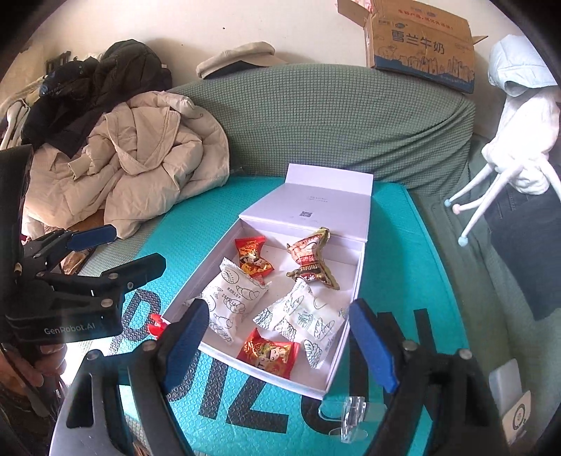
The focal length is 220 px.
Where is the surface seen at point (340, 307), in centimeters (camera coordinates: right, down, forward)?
(9.0, 9.3, 29.4)

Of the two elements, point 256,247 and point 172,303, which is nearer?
point 172,303

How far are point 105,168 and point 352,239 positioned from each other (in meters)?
0.630

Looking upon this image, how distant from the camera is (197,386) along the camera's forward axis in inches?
8.83

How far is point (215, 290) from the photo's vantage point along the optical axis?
0.276 m

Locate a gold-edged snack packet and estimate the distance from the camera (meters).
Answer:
[310, 260], 0.299 meters

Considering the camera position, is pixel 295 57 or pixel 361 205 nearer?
pixel 361 205

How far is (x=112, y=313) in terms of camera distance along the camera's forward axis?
81 mm

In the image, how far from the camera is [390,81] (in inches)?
13.78

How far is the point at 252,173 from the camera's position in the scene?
2.056 ft

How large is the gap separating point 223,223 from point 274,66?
1.389 feet

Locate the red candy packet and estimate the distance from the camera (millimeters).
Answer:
(268,353), 229 millimeters

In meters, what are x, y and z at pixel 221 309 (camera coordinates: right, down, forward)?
(-0.075, 0.087, 0.265)

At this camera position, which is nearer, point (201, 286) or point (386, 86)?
point (201, 286)

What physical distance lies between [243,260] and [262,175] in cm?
34.4

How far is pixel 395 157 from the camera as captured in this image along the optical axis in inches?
18.70

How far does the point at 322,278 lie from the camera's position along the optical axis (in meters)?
0.300

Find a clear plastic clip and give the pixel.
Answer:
(352, 417)

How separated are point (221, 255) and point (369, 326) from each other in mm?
300

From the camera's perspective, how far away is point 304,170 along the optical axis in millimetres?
535

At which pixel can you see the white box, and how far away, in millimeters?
[345, 295], 308 millimeters
